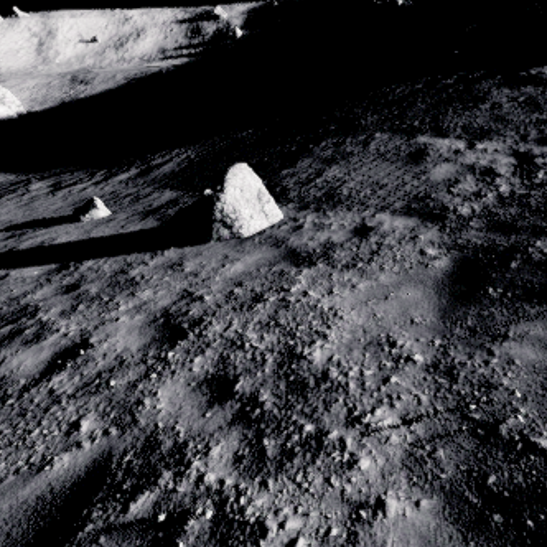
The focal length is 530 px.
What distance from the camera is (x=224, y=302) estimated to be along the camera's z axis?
5983 mm

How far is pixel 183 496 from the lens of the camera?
10.7ft

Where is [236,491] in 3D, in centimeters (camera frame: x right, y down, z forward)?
(-21, 131, 319)

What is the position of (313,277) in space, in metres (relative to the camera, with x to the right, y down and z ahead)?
(0.50, 0.05, 6.13)

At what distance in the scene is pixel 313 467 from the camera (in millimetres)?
3240

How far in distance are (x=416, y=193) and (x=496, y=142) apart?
3204mm

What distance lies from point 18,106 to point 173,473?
38.7 meters

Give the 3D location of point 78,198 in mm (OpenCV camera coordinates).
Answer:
(-5502, -2146, 15928)

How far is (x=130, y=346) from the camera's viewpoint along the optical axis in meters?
5.38

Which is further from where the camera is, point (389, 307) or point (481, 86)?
point (481, 86)

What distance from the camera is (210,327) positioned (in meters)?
5.42

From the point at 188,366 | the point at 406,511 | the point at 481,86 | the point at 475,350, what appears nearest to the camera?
the point at 406,511

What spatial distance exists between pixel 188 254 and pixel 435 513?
604 centimetres

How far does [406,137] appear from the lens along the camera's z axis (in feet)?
39.7

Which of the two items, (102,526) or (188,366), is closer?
(102,526)

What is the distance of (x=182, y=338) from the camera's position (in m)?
5.30

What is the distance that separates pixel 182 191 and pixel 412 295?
972cm

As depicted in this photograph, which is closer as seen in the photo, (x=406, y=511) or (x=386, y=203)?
(x=406, y=511)

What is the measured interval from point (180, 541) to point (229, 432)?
899 mm

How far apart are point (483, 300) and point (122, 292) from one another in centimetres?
451

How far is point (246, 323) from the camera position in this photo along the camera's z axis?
17.4ft

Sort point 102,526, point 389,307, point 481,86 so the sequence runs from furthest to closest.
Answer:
point 481,86 → point 389,307 → point 102,526

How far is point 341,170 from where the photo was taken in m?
11.2
